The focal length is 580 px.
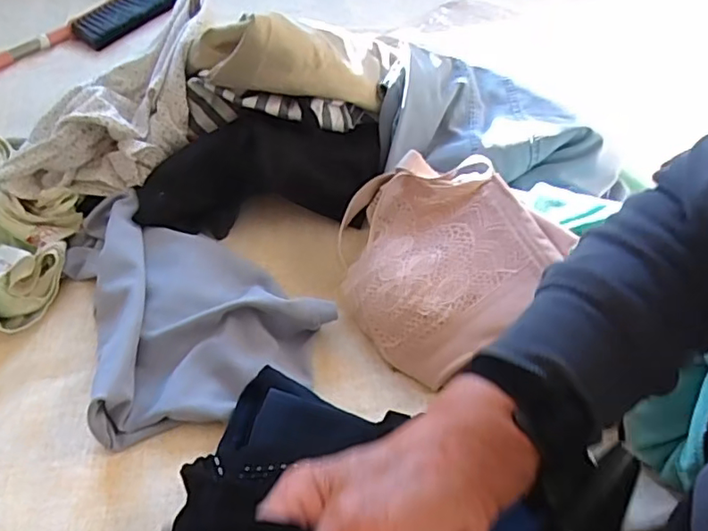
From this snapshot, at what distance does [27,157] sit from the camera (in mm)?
623

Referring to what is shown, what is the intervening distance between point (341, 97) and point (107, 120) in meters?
0.263

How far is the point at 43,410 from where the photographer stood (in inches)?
20.33

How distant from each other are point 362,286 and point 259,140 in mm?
206

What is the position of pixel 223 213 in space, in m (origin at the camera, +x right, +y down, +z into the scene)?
(-0.149, -0.059, 0.652)

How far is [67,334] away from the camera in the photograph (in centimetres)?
57.4

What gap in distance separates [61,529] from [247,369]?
0.200 meters

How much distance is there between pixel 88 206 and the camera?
0.668m

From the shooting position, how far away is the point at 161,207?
0.628m

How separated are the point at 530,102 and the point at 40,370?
61.3cm

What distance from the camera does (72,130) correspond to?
2.056ft

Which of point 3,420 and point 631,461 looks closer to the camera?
point 631,461

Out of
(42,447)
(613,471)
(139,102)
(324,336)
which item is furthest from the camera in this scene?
(139,102)

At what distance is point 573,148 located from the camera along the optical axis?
0.640 metres

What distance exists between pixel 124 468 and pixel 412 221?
1.161ft

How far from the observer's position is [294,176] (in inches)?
25.69

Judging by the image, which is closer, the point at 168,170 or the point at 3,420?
the point at 3,420

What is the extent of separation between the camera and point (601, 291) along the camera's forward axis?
32.5cm

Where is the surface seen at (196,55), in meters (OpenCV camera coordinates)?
(-0.176, -0.235, 0.633)

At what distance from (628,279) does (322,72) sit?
0.417 meters

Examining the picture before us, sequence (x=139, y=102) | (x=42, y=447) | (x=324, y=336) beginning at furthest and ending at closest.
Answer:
1. (x=139, y=102)
2. (x=324, y=336)
3. (x=42, y=447)

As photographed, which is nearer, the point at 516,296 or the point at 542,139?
the point at 516,296

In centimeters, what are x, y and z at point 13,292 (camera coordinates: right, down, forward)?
(-36.5, 2.9, 58.9)
